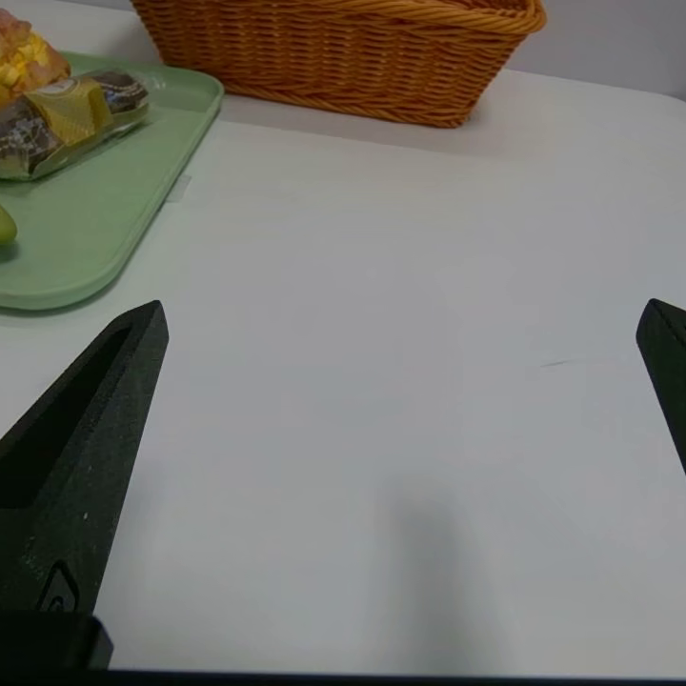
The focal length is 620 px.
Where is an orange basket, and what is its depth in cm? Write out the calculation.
Position in the image: (394, 60)
Opposite edges: (167, 63), (504, 63)
Apparent span = 504 − 167 = 337 px
Real span ≈ 23.7 cm
Depth = focal length × real span ÷ apparent span = 620 × 23.7 ÷ 337 = 43.6 cm
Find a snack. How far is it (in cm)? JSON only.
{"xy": [77, 112], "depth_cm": 33.8}
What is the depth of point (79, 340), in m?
0.25
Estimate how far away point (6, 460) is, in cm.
7.9
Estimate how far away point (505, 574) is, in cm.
19.9
